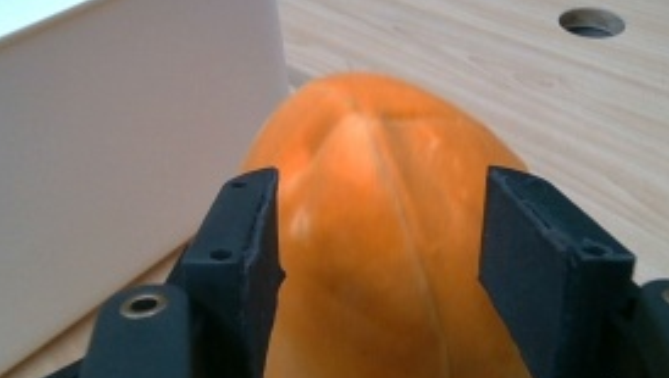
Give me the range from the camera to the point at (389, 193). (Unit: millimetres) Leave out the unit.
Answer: 122
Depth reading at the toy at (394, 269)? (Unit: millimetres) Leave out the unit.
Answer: 115
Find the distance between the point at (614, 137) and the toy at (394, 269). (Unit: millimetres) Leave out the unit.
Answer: 268
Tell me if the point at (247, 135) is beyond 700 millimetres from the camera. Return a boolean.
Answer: False
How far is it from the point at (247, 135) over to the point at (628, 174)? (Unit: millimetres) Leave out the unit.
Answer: 216
